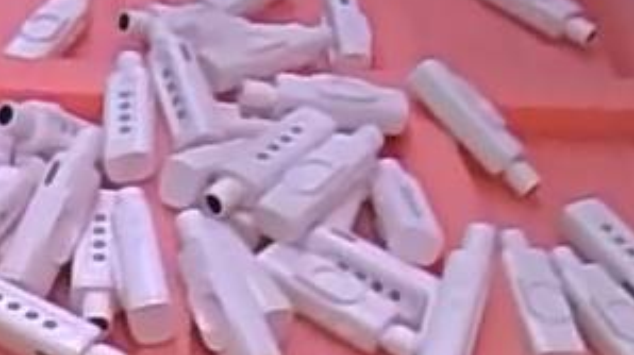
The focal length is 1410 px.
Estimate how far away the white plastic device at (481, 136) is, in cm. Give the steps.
Edges: (416, 64), (536, 188)
Real size ≈ 5.9 cm
Apparent size = √((536 - 416)² + (188 - 64)²) = 173 px
Depth = focal length · real size / apparent size = 1410 · 5.9 / 173 = 48.1 cm
